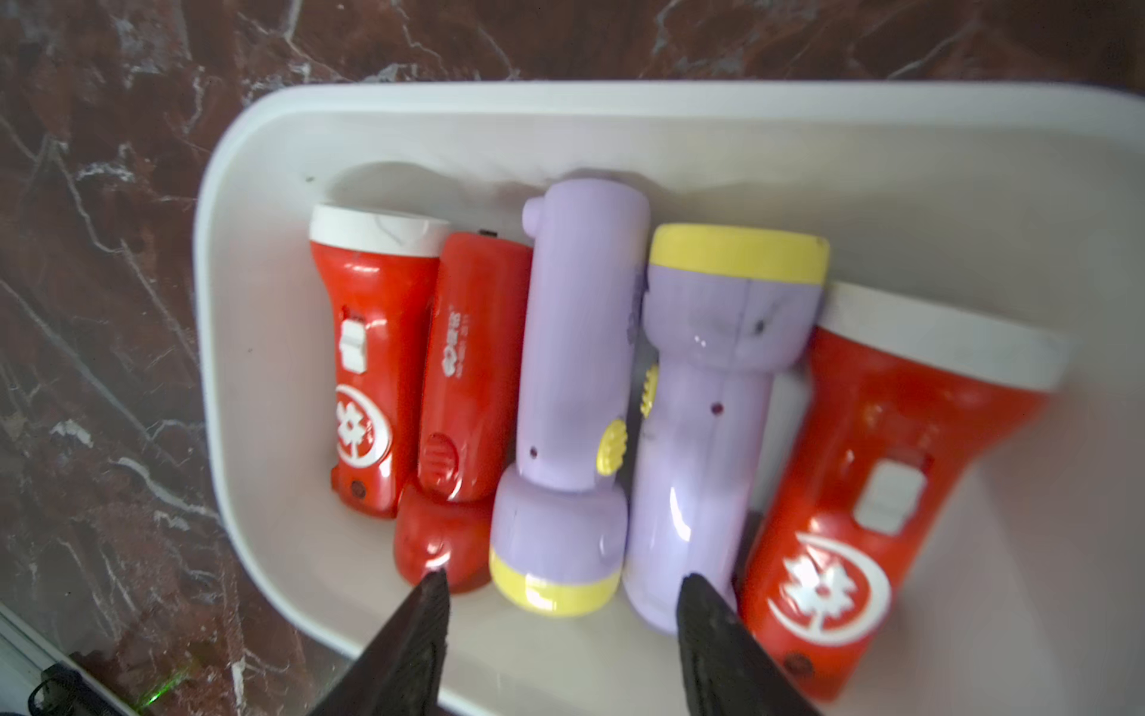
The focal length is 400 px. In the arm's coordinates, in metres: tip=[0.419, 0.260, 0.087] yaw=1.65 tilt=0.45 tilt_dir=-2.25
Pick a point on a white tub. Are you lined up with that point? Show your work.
White tub: at (1003, 635)
Spot straight below the gripper: (589, 531)
Offset right in the picture ≈ 0.101 m
Offset up in the picture ≈ -0.010 m
Picture right, in the arm's axes = (cos(yaw), sin(yaw)) = (cos(1.65), sin(1.65)) = (-0.079, 0.997)
Picture up, in the arm's axes = (-sin(yaw), cos(yaw)) = (-0.997, -0.079)
Move = offset right × picture right + offset up × picture up = 0.101 × (-0.079, 0.997) + (-0.010) × (-0.997, -0.079) = (0.002, 0.101) m
Goal = tip + move = (0.419, 0.260) + (0.002, 0.101) = (0.421, 0.361) m
Distance to move = √(0.002² + 0.101²) = 0.101 m
Lined up (within 0.02 m)? 0.101 ≥ 0.02, so no
